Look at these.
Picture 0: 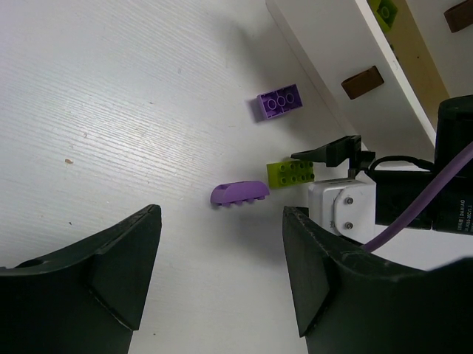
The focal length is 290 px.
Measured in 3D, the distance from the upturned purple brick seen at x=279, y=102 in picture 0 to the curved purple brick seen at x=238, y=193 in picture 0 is 14.0 centimeters.
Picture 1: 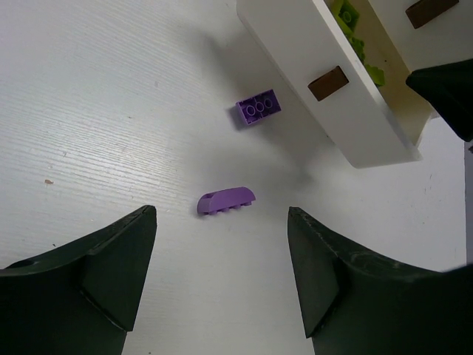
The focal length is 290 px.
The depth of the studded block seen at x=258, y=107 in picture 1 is 38.2 centimeters.
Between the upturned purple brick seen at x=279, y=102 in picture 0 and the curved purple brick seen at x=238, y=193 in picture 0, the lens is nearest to the curved purple brick.
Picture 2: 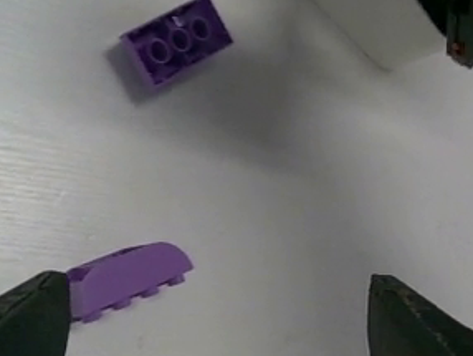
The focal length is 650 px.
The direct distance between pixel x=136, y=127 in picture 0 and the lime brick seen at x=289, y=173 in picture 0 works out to 19.8 centimeters.
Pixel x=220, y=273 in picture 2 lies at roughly 36.5 centimeters from the camera.
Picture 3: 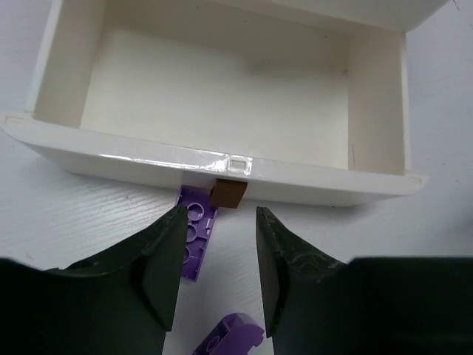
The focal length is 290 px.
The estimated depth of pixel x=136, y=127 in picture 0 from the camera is 30.3 centimeters.
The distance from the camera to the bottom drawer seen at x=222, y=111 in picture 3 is 25.5 centimeters.
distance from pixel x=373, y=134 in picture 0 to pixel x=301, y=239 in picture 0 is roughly 27.9 centimeters
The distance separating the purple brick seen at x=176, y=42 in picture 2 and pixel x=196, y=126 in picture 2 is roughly 4.8 centimeters.
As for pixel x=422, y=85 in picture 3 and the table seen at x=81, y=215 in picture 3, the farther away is pixel x=422, y=85 in picture 3.
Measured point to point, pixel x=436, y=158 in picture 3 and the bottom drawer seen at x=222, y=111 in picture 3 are 22.3 centimeters apart.
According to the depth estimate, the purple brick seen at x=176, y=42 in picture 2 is 35.8 centimeters from the camera.
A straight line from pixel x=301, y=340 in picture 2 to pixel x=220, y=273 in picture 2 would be 7.2 centimeters long.
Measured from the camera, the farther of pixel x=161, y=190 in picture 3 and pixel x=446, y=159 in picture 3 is pixel x=446, y=159 in picture 3.
